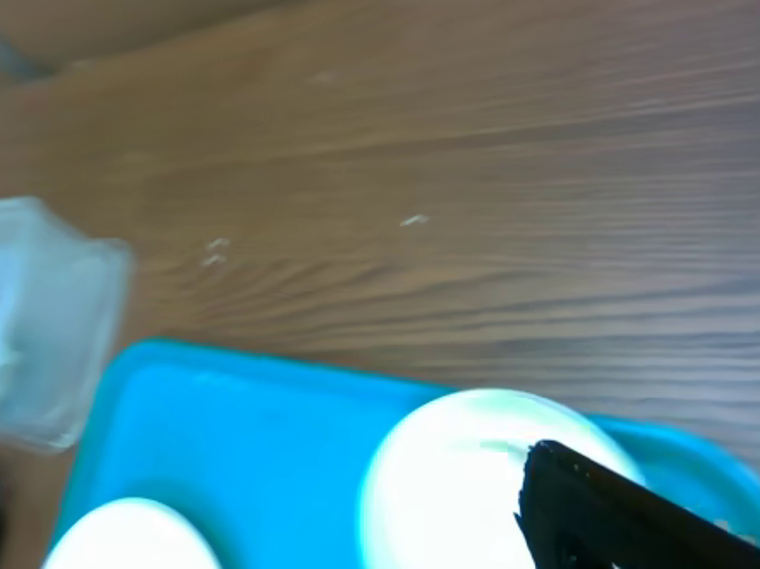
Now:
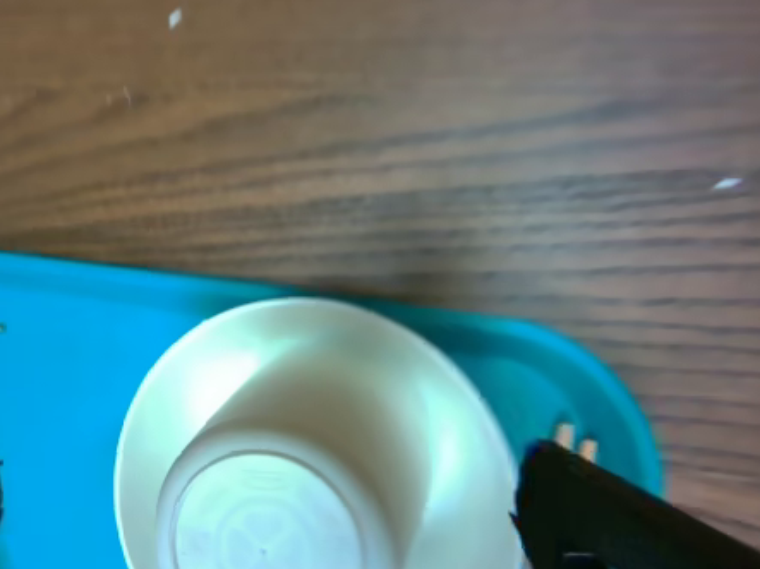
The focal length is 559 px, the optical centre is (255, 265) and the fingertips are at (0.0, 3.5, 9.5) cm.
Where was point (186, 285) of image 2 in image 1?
[413, 389]
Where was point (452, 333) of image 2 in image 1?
[613, 437]
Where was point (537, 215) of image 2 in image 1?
[684, 358]
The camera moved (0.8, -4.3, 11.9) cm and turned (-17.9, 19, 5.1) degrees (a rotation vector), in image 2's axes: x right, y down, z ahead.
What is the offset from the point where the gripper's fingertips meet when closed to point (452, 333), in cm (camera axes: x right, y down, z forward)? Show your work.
In image 1: (613, 437)
Lens distortion: small
With the camera's turn undone = (613, 437) rotated by (17.9, -19, -5.1) degrees = (387, 226)
Shift in y = 226 − 333 = -107 px
Pixels from centre = 226 − 265 = -39 px
Depth = (focal length × move down − pixels from centre × move ahead) ÷ shift = (559 × (-4.3) − (-39) × 11.9) ÷ (-107) = (-2403.7 − (-464.1)) ÷ (-107) = -1939.6 ÷ (-107) = 18.1 cm
Right of the camera = (x − centre x) × depth ÷ focal length = (452 − 255) × 18.1 ÷ 559 = 6.4 cm
Down from the camera = (y − centre y) × depth ÷ focal length = (333 − 265) × 18.1 ÷ 559 = 2.2 cm
Offset = (right, down, depth) − fingertips = (6.4, 2.2, 18.1) − (0.0, 3.5, 9.5) = (6.4, -1.3, 8.6) cm
Is that point where the fingertips would close? no
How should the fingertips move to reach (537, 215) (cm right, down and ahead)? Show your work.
In image 1: (684, 358)
Lens distortion: small
With the camera's turn undone = (684, 358) rotated by (17.9, -19, -5.1) degrees = (441, 155)
Shift in x = 441 − 537 = -96 px
Pixels from centre = 441 − 255 = 186 px
Depth = (focal length × move right − pixels from centre × move ahead) ÷ shift = (559 × 0.8 − 186 × 11.9) ÷ (-96) = (447.2 − 2213.4) ÷ (-96) = -1766.2 ÷ (-96) = 18.4 cm
Right of the camera = (x − centre x) × depth ÷ focal length = (537 − 255) × 18.4 ÷ 559 = 9.3 cm
Down from the camera = (y − centre y) × depth ÷ focal length = (215 − 265) × 18.4 ÷ 559 = -1.6 cm
Offset = (right, down, depth) − fingertips = (9.3, -1.6, 18.4) − (0.0, 3.5, 9.5) = (9.3, -5.1, 8.9) cm
Is that point where the fingertips would close? no
